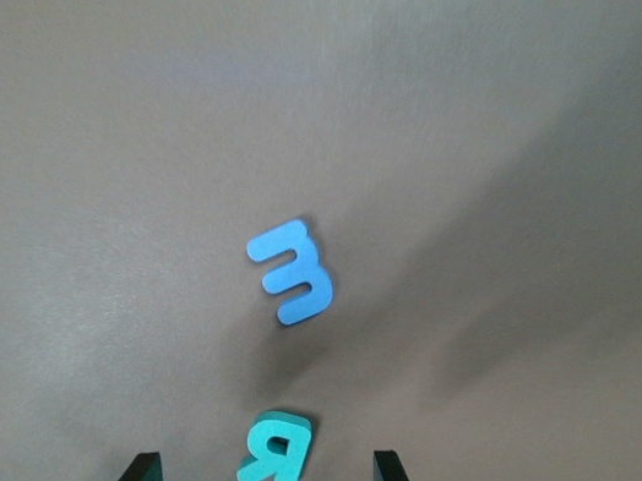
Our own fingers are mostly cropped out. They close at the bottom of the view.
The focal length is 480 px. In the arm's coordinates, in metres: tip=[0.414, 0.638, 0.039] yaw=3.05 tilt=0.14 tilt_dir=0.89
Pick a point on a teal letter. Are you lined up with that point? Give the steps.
Teal letter: pixel (278, 436)
Going straight down, the gripper lands at: (279, 416)
Gap right in the picture ≈ 0.000 m
Gap up in the picture ≈ -0.009 m
Picture right, in the arm's axes = (cos(yaw), sin(yaw)) = (cos(3.05), sin(3.05)) = (-0.996, 0.091)
Picture up, in the arm's axes = (-sin(yaw), cos(yaw)) = (-0.091, -0.996)
Move = gap right · picture right + gap up · picture up = 0.000 · (-0.996, 0.091) + (-0.009) · (-0.091, -0.996) = (0.001, 0.009) m
New position = tip + move = (0.414, 0.638) + (0.001, 0.009) = (0.415, 0.647) m
Length of the move = √(0.001² + 0.009²) = 0.009 m
Lined up (within 0.02 m)? 0.009 < 0.02, so yes
